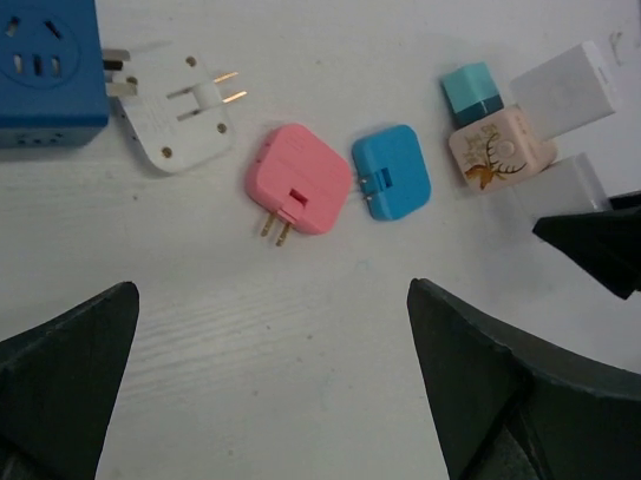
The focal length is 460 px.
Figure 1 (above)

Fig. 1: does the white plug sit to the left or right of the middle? left
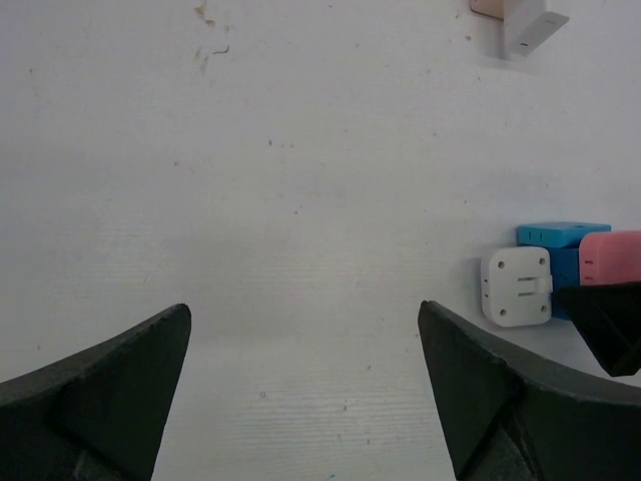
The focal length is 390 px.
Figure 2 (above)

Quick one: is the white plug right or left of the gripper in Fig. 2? right
